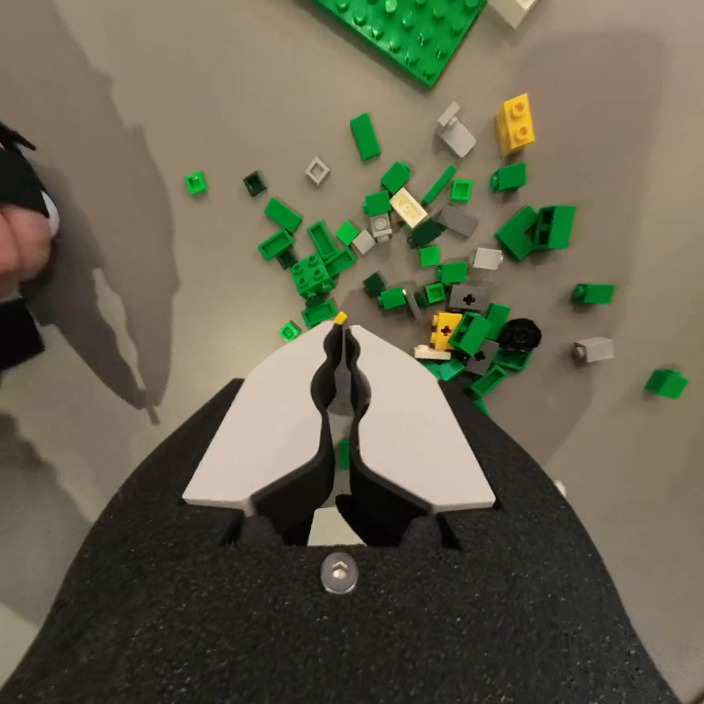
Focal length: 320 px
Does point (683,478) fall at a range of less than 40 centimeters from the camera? yes
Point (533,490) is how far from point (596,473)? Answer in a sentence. The real-world distance between point (596,473) and point (533,490) is approximately 13.1 centimeters.
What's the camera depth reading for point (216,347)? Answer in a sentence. In this image, the depth of point (216,347) is roughly 16.7 centimeters.
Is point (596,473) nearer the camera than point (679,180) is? no
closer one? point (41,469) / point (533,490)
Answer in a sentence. Of point (533,490) and point (41,469), the one nearer the lens is point (533,490).
